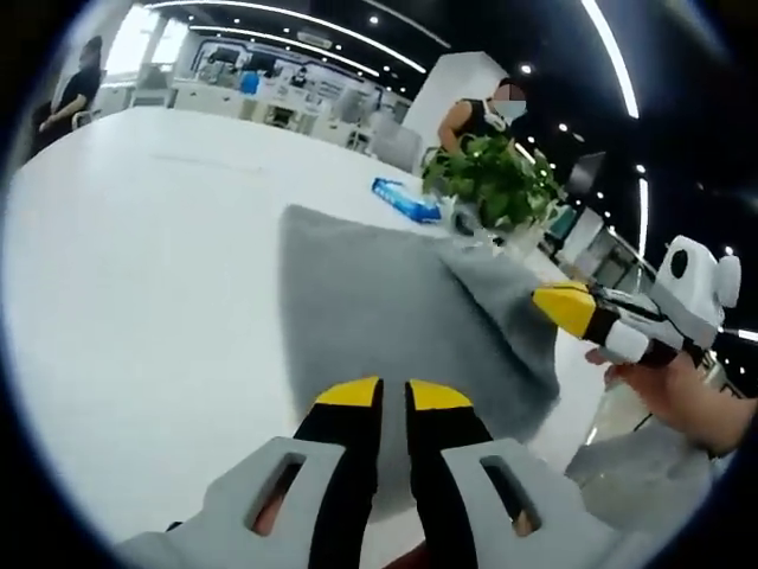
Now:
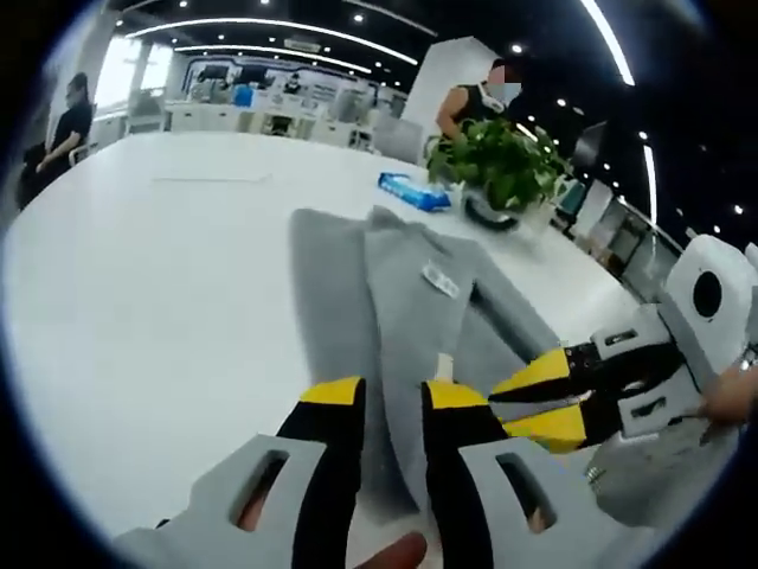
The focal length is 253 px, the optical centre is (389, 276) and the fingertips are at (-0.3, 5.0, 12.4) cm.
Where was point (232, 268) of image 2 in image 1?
[220, 257]
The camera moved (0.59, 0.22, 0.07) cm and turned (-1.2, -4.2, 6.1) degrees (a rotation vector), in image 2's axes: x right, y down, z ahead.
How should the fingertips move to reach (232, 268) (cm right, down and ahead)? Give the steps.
Same point in image 1: (220, 257)
Lens distortion: too large to triangulate
Estimated depth ≈ 20.8 cm
Right of the camera ≈ -15.0 cm
Down from the camera ≈ -0.7 cm
From the fingertips = (right, down, depth) - fingertips = (-15.0, -0.7, 20.8) - (-0.3, 5.0, 12.4) = (-14.7, -5.7, 8.4) cm
Would the fingertips close on that exact spot? no
